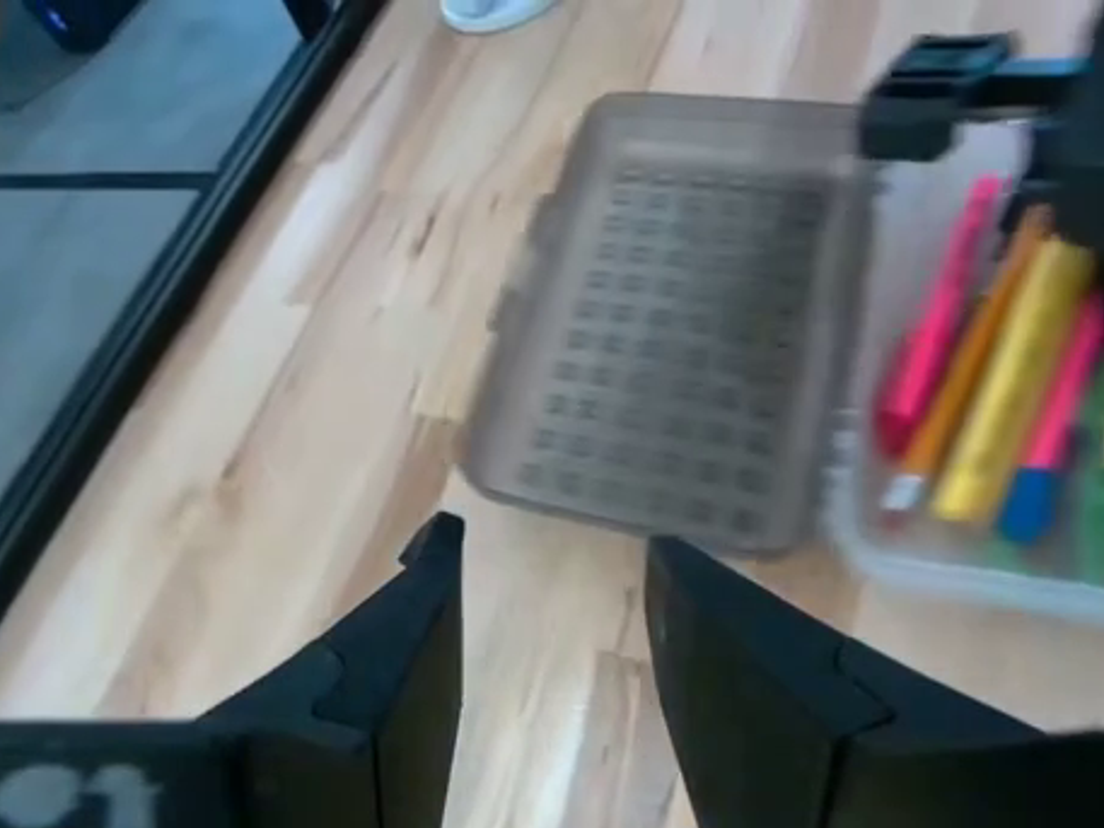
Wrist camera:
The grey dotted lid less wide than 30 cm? yep
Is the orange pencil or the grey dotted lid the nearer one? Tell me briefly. The orange pencil.
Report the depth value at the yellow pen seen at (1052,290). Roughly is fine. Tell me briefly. Looks like 28 cm.
